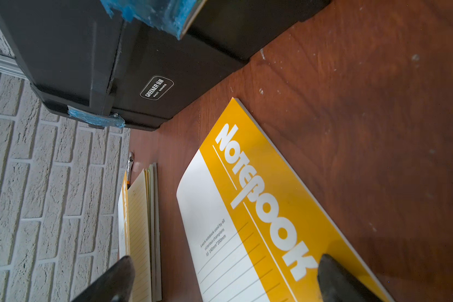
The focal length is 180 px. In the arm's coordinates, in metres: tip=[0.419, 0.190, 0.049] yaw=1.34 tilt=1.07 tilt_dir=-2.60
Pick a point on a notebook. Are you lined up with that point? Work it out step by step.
Notebook: at (260, 231)
Spot straight below the gripper: (278, 254)
Offset right in the picture: about -0.014 m
Offset up in the picture: about 0.012 m
Picture right, in the arm's axes = (cos(yaw), sin(yaw)) = (cos(1.34), sin(1.34)) = (0.229, 0.973)
Picture up, in the arm's axes = (-sin(yaw), cos(yaw)) = (-0.973, 0.229)
Move = offset right * picture right + offset up * picture up = -0.014 * (0.229, 0.973) + 0.012 * (-0.973, 0.229) = (-0.015, -0.011) m
Goal = tip + move = (0.419, 0.190) + (-0.015, -0.011) = (0.404, 0.179) m
Distance to move = sqrt((-0.015)^2 + (-0.011)^2) = 0.019 m
Lined up (within 0.02 m)? 0.019 < 0.02, so yes
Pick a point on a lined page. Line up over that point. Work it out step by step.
Lined page: at (138, 209)
Spot straight below the gripper: (278, 254)
Offset right in the picture: about -0.285 m
Offset up in the picture: about 0.020 m
Picture right, in the arm's axes = (cos(yaw), sin(yaw)) = (cos(1.34), sin(1.34)) = (0.229, 0.973)
Picture up, in the arm's axes = (-sin(yaw), cos(yaw)) = (-0.973, 0.229)
Move = offset right * picture right + offset up * picture up = -0.285 * (0.229, 0.973) + 0.020 * (-0.973, 0.229) = (-0.085, -0.273) m
Goal = tip + move = (0.419, 0.190) + (-0.085, -0.273) = (0.334, -0.083) m
Distance to move = sqrt((-0.085)^2 + (-0.273)^2) = 0.286 m
Already lined up (within 0.02 m)? 0.286 >= 0.02, so no
